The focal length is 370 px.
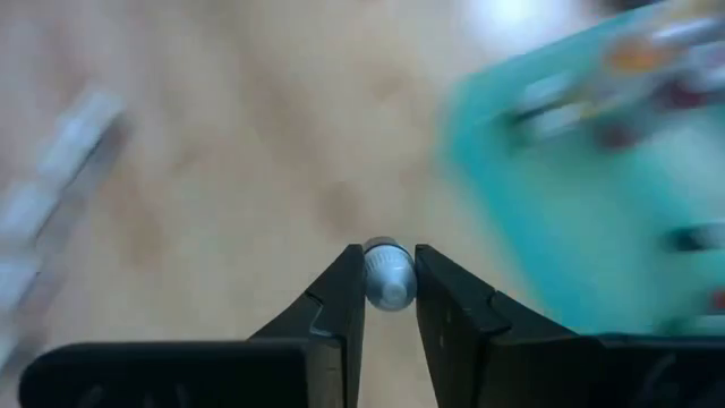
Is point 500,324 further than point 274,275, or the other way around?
point 274,275

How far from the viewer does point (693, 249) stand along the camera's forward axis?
0.275 m

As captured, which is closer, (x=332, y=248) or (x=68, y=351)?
(x=68, y=351)

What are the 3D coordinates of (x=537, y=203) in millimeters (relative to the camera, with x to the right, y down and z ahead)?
(133, 0, 278)

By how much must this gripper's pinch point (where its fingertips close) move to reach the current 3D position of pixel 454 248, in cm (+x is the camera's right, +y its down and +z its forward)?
(5.5, 1.3, 15.2)

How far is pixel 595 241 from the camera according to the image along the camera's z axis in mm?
272

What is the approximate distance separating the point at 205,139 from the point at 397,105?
0.490 feet

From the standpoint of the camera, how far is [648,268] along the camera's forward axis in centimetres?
26.9

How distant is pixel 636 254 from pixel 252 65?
1.085 ft

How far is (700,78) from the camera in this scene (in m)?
0.227

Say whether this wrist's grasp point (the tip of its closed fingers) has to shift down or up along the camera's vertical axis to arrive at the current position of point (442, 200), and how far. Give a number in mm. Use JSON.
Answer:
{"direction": "up", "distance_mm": 21}

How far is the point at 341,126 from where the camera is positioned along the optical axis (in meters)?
0.286

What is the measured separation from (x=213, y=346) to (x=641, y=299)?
315 millimetres

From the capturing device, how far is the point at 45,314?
0.226 m

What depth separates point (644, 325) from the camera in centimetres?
25.4

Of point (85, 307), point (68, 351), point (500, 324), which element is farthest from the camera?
point (85, 307)

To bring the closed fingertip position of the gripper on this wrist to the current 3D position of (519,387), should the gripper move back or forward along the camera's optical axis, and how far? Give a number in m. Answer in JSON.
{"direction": "back", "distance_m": 0.057}

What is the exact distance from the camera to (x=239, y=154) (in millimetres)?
271

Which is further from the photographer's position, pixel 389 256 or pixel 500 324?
pixel 389 256

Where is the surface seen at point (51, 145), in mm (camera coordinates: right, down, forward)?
(-224, -42, 262)

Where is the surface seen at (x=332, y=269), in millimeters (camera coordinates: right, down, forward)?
(-7, 15, 87)

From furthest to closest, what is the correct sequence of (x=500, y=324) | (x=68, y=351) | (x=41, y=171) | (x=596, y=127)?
(x=596, y=127), (x=41, y=171), (x=500, y=324), (x=68, y=351)

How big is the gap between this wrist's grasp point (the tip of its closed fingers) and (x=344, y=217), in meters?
0.155

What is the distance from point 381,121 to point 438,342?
0.227 metres

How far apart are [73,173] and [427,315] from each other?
27.8cm

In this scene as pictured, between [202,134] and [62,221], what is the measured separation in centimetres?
10.8

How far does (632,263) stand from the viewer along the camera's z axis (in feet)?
0.882
